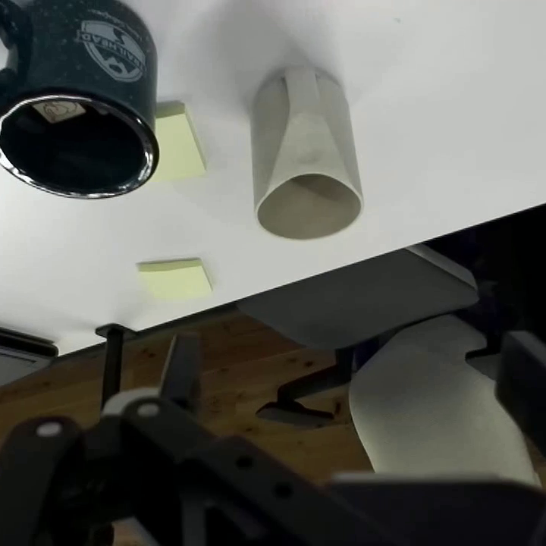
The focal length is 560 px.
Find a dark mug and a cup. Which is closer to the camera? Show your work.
Dark mug: at (68, 97), depth ≈ 30.7 cm
Cup: at (304, 156), depth ≈ 36.8 cm
Comparison: 30.7 < 36.8
Closer: dark mug
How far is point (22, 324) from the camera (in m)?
0.812
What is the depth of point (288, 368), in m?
2.092
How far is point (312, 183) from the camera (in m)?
0.438
